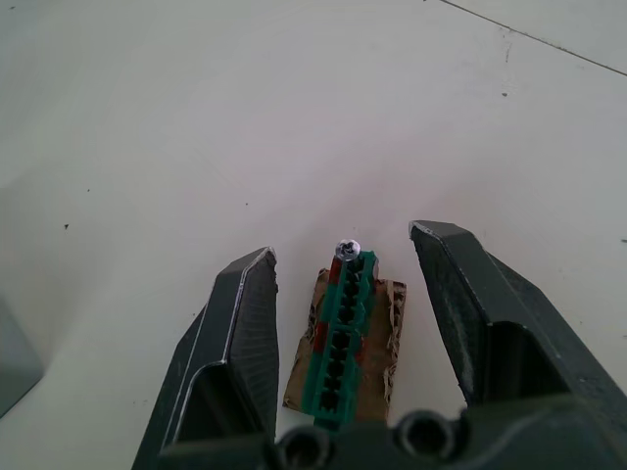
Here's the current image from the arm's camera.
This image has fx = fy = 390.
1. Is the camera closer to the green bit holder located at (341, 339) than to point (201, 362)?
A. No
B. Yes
A
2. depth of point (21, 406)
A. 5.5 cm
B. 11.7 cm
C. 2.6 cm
B
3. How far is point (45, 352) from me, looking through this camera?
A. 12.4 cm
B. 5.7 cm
A
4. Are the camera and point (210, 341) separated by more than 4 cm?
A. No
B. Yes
B
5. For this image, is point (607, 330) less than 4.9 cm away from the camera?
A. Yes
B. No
B
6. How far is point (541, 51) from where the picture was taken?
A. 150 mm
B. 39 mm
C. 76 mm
A
